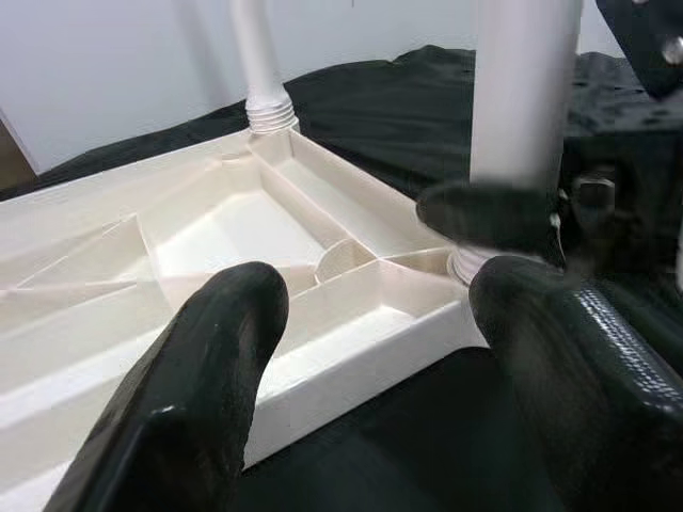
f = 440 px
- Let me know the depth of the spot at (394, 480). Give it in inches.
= 5
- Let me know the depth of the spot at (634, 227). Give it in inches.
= 5
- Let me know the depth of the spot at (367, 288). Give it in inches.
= 7
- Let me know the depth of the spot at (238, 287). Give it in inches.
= 3
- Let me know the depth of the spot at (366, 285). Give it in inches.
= 7
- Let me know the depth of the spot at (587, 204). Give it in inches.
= 5
